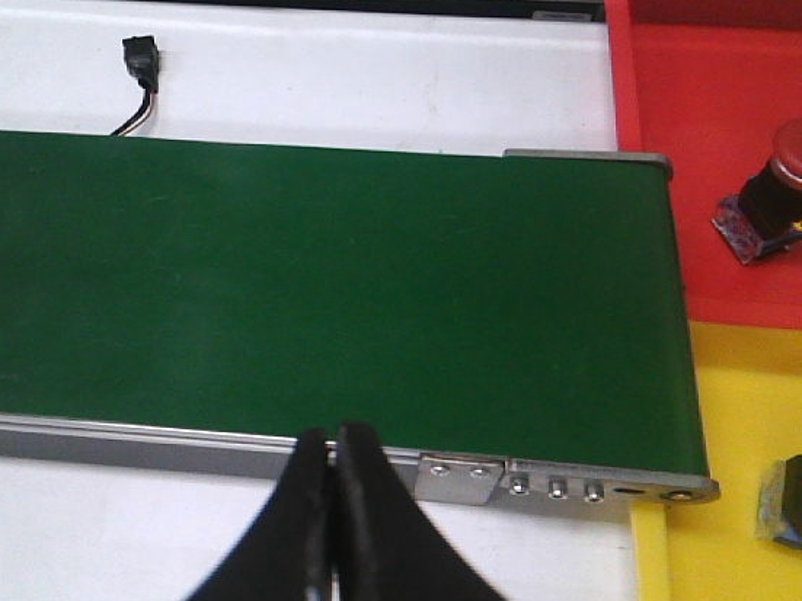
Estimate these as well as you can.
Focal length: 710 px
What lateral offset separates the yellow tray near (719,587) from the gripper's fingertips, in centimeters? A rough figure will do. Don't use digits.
Right: seventeen centimetres.
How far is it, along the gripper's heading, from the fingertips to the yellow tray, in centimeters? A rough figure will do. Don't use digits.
Fifteen centimetres.
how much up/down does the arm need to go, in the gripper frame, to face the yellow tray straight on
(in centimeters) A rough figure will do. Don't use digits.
Down: sixteen centimetres.
